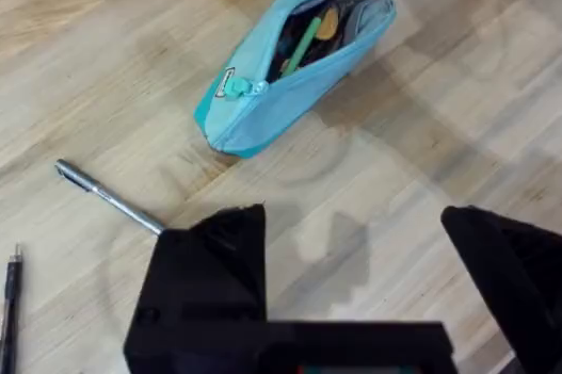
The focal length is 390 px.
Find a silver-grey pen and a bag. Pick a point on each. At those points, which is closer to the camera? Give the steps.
Silver-grey pen: pixel (74, 175), depth: about 38.6 cm
Bag: pixel (261, 95), depth: about 33.3 cm
Comparison: 33.3 < 38.6
Answer: bag
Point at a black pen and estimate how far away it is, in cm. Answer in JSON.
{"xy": [5, 348], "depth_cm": 35.8}
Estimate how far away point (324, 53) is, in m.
0.42
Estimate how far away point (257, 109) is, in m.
0.34
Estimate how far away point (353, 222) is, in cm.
42.7
